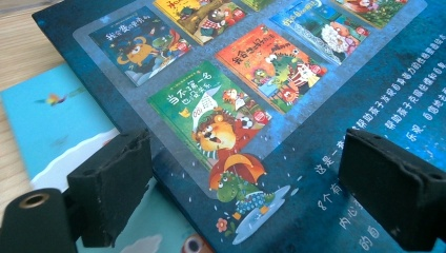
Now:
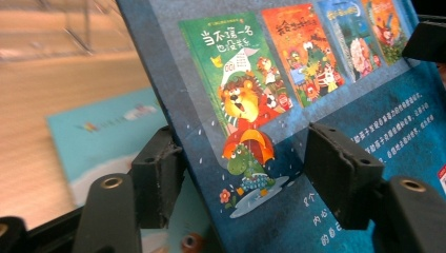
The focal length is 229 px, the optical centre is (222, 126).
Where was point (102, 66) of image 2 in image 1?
hidden
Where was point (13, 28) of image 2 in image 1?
out of view
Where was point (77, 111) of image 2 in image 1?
[37, 80]
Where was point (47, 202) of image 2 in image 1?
hidden
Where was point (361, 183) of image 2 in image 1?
on the gripper
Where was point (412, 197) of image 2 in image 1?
out of view
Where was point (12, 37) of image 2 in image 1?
out of view
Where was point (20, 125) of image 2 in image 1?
out of view
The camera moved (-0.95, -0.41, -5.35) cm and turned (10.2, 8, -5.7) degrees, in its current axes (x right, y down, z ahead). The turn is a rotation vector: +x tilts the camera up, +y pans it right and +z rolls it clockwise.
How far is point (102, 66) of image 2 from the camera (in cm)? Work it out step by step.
Same point in image 1: hidden, so can't triangulate
Estimated depth ~ 23.8 cm
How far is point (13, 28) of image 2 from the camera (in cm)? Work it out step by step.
Same point in image 1: out of view, so can't triangulate
Estimated depth ~ 22.5 cm
